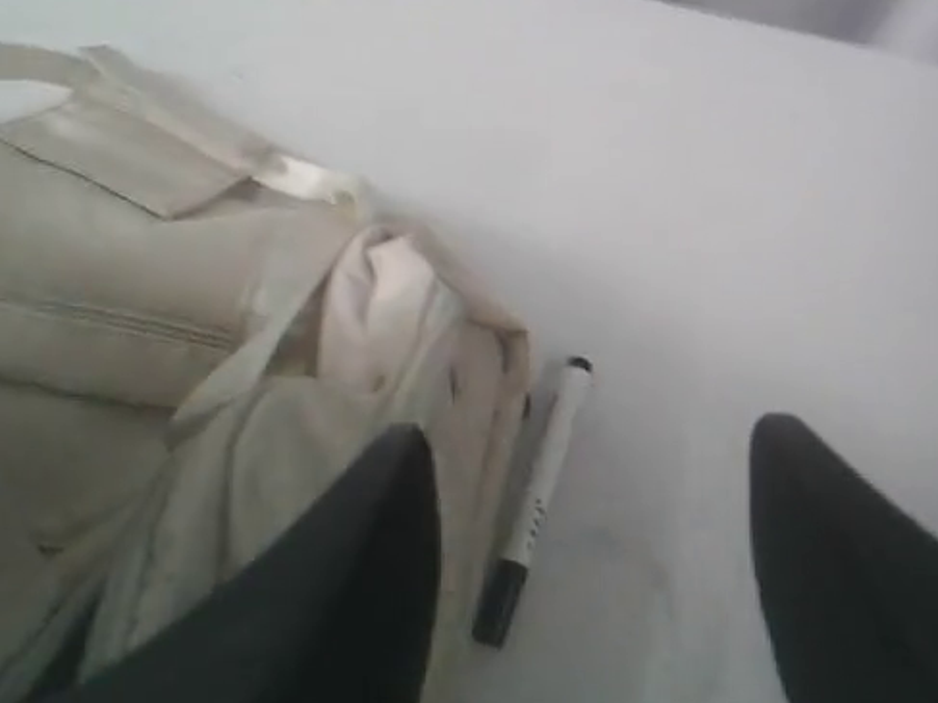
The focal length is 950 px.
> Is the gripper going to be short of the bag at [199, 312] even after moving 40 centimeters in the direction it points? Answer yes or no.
no
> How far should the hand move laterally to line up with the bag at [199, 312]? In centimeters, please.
Compared with the fingertips, the bag at [199, 312] sits off to the side by 16.7 centimeters to the left.
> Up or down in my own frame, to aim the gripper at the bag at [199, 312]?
In gripper coordinates, pointing straight at the bag at [199, 312] requires the gripper to move down.
